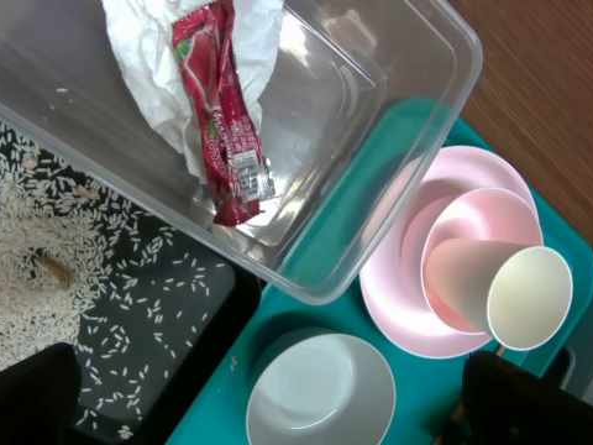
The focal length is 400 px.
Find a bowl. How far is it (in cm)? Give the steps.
Position in the image: (323, 396)
Endpoints: (253, 386), (394, 386)
Span in the image = 394 − 253 = 141 px
Actual span ≈ 11.2 cm
Depth = focal length × actual span / span in the image = 400 × 11.2 / 141 = 31.8 cm
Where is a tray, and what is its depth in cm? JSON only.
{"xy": [426, 377], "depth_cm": 37.9}
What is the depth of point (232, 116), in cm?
25.4
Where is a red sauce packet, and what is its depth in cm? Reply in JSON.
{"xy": [237, 174], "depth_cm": 27.0}
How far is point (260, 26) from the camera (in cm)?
27.6
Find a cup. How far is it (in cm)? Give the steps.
Position in the image: (503, 283)
Endpoints: (492, 336), (503, 242)
Span in the image = √((503 − 492)² + (336 − 242)²) = 95 px
Actual span ≈ 6.6 cm
Depth = focal length × actual span / span in the image = 400 × 6.6 / 95 = 27.8 cm
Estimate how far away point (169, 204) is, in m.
0.287
